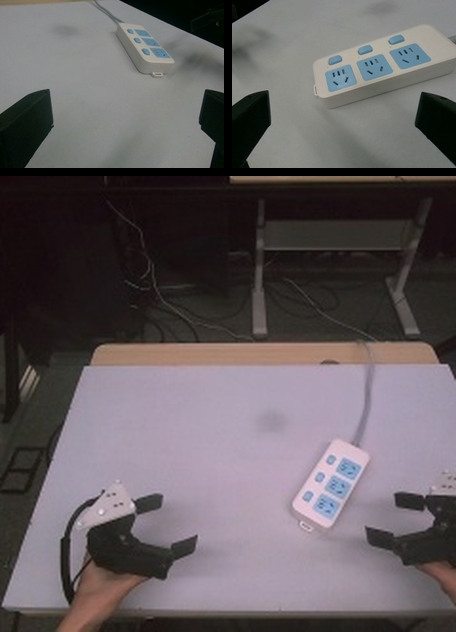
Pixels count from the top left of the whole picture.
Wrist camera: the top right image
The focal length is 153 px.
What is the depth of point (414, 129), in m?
0.154
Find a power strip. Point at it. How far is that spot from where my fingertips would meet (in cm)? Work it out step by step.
Where the fingertips would meet: pixel (339, 92), depth ~ 11.2 cm
Power strip: pixel (389, 64), depth ~ 17.6 cm
Ahead = object depth - fingertip depth = 17.6 - 11.2 = 6.4 cm
Right of the fingertips ~ 6.4 cm
Down from the fingertips ~ -2.9 cm
Total distance = sqrt(ahead**2 + right**2 + down**2) = sqrt(6.4**2 + 6.4**2 + (-2.9)**2) = 9.5 cm
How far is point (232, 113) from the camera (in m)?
0.067
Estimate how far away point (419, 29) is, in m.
0.197
